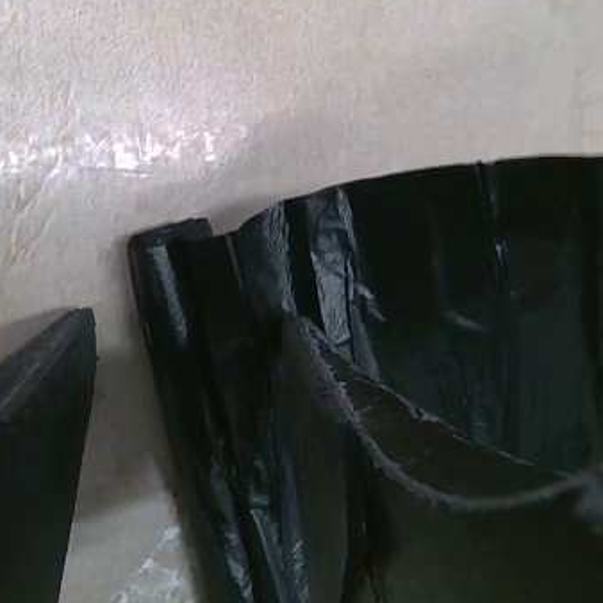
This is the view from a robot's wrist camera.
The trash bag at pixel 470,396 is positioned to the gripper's right.
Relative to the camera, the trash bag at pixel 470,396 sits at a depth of 17.9 centimetres.
